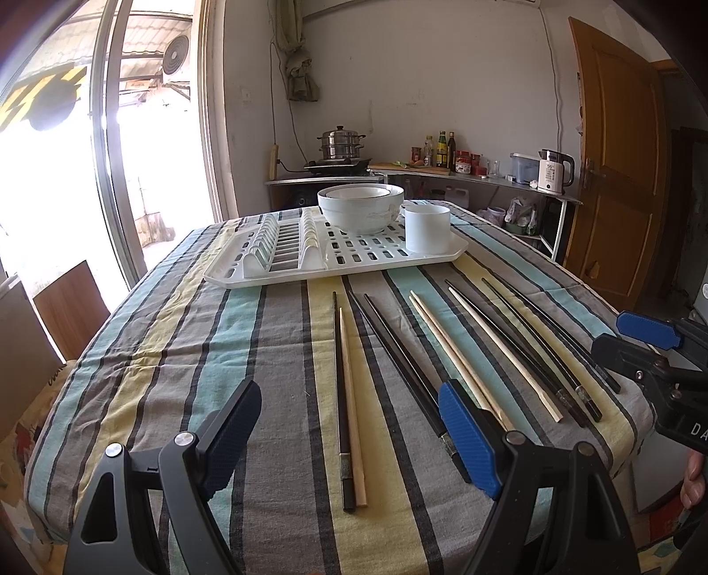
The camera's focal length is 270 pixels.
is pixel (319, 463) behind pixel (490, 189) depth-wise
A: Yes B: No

B

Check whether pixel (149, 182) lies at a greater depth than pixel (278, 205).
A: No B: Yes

B

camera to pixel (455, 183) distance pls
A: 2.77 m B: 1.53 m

B

